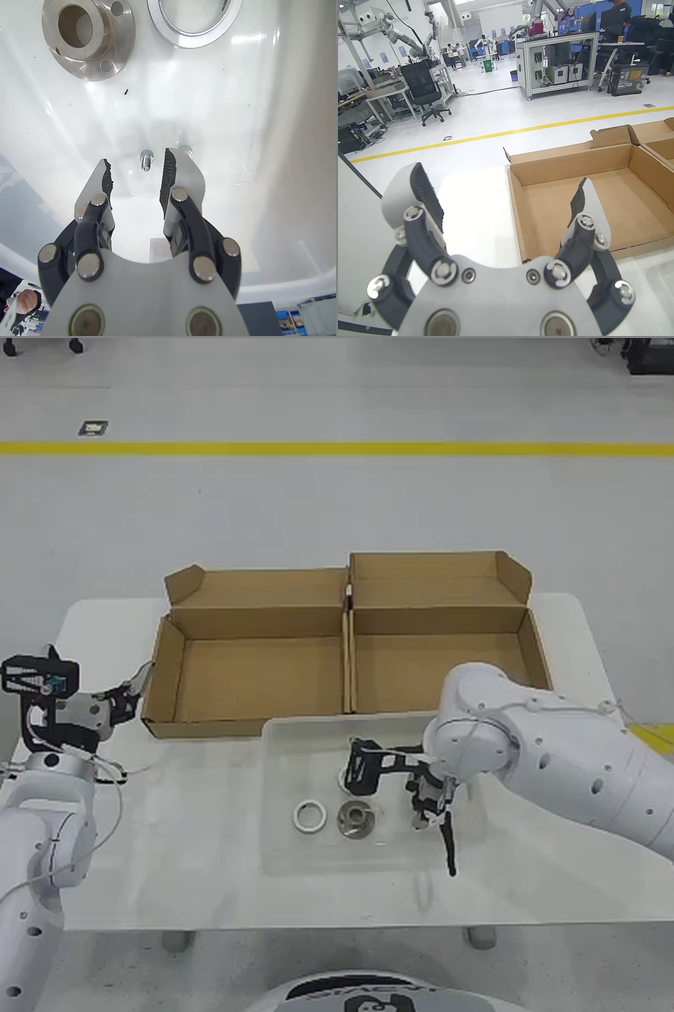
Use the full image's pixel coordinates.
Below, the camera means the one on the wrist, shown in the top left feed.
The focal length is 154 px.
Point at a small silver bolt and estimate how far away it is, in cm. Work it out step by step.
Location: (145, 159)
Edges: (146, 150), (146, 171)
Size in pixels = 171 - 150 = 21 px
Real size: about 2.0 cm
Distance = focal length * real size / size in pixels = 154 * 2.0 / 21 = 14.7 cm
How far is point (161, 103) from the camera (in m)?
0.12
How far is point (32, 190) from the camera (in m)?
0.20
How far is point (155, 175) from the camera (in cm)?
16.3
